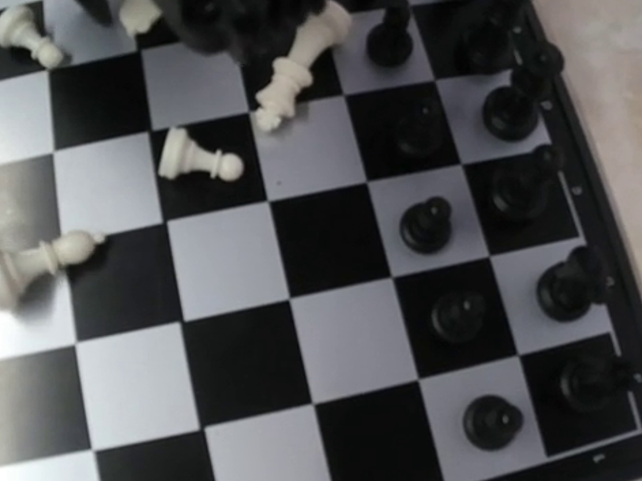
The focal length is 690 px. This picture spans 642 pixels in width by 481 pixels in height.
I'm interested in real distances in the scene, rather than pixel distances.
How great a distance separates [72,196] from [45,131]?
0.086 feet

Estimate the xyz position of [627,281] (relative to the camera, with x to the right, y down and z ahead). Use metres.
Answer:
(0.098, 0.013, 0.211)

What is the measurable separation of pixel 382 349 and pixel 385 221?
40 mm

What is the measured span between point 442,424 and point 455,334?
26 mm

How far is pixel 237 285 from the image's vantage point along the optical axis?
20.5 centimetres

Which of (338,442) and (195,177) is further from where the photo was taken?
(195,177)

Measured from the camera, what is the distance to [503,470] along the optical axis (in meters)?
0.192

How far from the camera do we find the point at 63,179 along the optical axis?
8.40 inches

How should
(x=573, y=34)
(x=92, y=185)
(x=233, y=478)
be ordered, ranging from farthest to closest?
(x=573, y=34) > (x=92, y=185) > (x=233, y=478)

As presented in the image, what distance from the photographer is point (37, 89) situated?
8.77 inches

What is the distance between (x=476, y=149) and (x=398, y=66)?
0.039 meters

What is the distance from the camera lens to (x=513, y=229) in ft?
0.703

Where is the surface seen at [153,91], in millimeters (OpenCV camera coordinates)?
(-55, -49, 224)

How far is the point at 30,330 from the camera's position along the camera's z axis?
7.81 inches

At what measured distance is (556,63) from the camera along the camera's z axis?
0.190m

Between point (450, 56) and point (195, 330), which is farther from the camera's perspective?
point (450, 56)

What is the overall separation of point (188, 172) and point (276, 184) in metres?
0.028

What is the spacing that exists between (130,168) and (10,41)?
0.209ft

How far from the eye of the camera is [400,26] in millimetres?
214

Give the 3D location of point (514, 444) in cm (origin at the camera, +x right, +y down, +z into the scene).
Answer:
(5.7, 6.0, 19.4)

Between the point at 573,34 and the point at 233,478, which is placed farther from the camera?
the point at 573,34

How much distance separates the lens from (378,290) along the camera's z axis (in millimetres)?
207

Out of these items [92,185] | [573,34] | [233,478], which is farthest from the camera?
[573,34]
